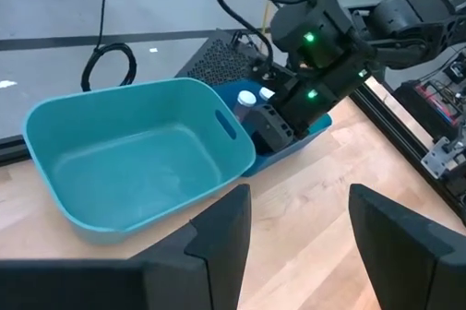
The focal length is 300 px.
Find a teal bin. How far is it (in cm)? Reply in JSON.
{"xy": [139, 147], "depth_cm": 37.6}
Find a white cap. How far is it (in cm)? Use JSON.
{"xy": [246, 98], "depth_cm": 43.5}
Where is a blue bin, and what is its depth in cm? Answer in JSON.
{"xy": [228, 89], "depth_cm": 43.8}
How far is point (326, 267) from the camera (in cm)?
40.5
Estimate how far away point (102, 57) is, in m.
1.47
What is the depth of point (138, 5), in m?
1.90
